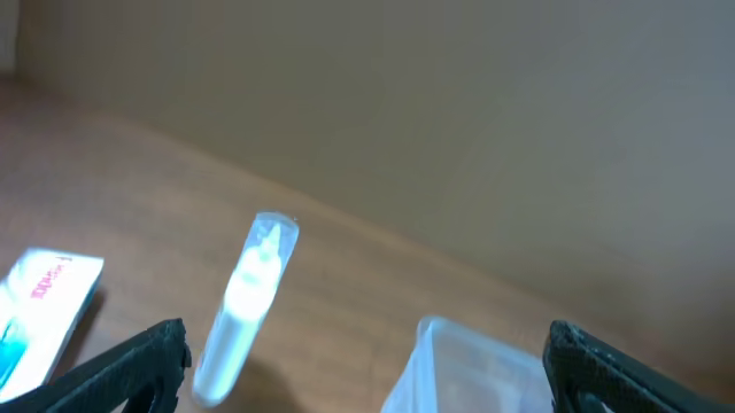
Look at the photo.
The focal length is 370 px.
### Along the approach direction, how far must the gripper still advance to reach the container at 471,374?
Roughly 14.2 cm.

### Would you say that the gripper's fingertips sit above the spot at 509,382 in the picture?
Yes.

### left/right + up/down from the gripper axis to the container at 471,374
It's 8.4 cm to the right and 18.4 cm down in the gripper's frame.

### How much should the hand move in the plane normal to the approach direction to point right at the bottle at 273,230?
The in-plane displacement from the gripper axis to the bottle at 273,230 amounts to 6.1 cm to the left and 4.7 cm down.

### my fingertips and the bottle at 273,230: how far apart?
It's 15.9 cm.

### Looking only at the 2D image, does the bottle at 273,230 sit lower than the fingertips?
No.

